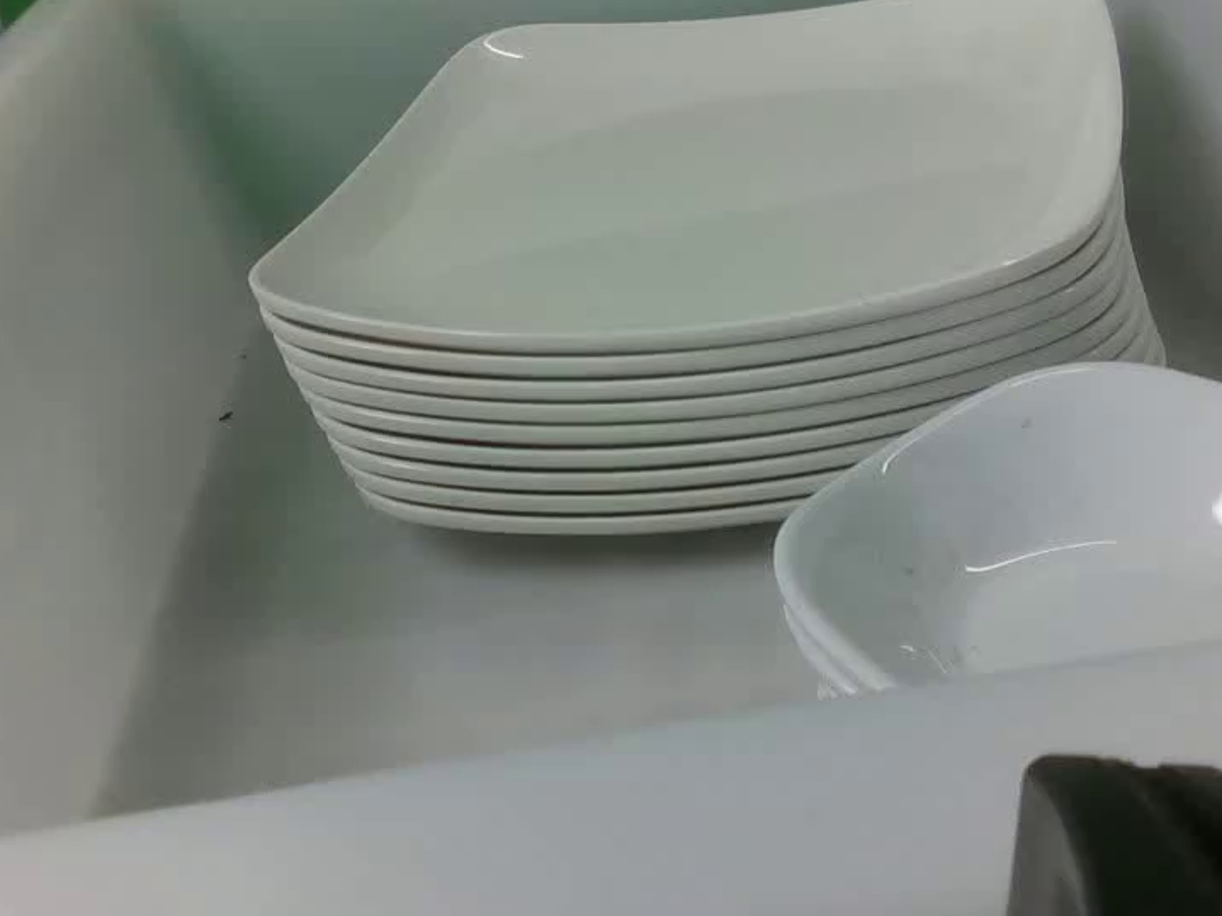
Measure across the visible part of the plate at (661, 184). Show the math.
Physical size ≈ 24.1 cm
Edge pixels: (305, 221), (1121, 130)
Size in the image = sqrt((1121 - 305)^2 + (221 - 130)^2) = 821 px
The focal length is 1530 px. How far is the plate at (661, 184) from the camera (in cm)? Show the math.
Depth = focal length * physical size / size in the image = 1530 * 24.1 / 821 = 44.9 cm
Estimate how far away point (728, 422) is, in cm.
38.6
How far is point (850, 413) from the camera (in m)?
0.378
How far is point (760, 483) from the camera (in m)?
0.397
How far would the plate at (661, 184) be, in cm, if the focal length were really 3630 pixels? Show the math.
Depth = focal length * physical size / size in the image = 3630 * 24.1 / 821 = 106.6 cm
